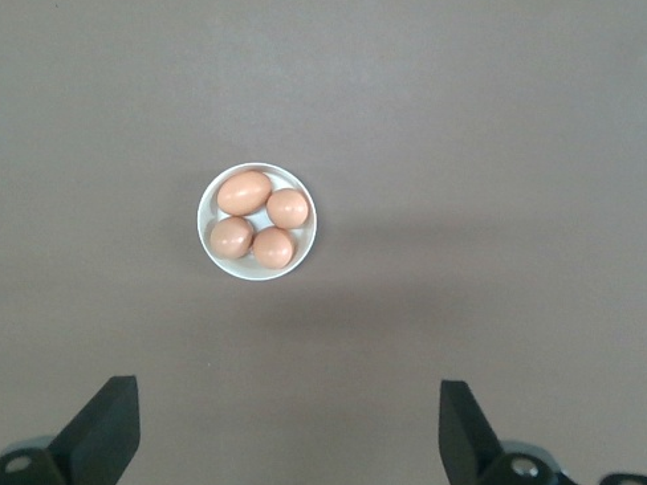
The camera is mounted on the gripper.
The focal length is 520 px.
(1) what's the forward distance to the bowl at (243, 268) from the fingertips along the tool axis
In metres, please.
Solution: 0.358 m
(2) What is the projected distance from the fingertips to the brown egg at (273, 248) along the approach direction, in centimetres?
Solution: 34.7 cm
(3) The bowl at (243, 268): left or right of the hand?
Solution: left
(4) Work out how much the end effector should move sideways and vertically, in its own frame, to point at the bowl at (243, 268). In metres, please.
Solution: left 0.072 m, then down 0.047 m
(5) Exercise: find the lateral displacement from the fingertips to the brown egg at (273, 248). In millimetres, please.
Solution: left 40 mm
